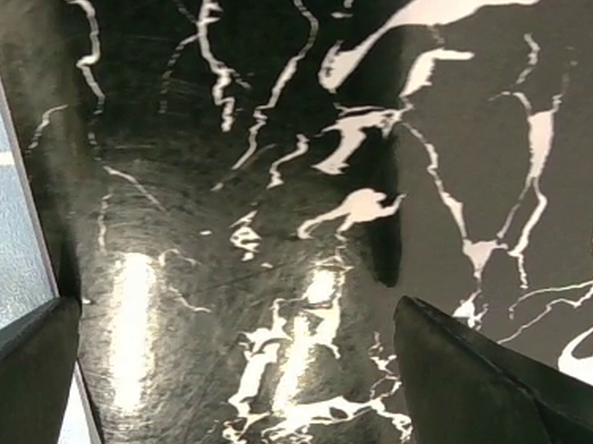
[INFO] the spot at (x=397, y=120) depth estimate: 126 millimeters
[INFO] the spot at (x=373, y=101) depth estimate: 122 millimeters
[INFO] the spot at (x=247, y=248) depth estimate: 142 millimeters
